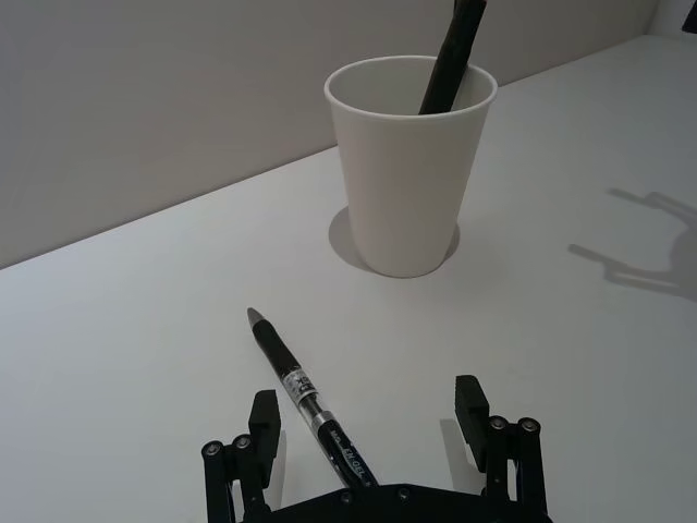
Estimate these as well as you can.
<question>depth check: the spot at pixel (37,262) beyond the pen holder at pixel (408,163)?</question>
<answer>yes</answer>
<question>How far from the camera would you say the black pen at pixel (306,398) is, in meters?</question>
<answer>0.201m</answer>
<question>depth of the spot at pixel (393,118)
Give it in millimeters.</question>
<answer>190mm</answer>
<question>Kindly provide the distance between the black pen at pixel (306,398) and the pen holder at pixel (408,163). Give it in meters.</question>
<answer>0.122m</answer>
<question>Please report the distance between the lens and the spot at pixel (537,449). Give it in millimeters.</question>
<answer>146mm</answer>
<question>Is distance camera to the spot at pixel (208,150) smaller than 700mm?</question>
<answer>yes</answer>
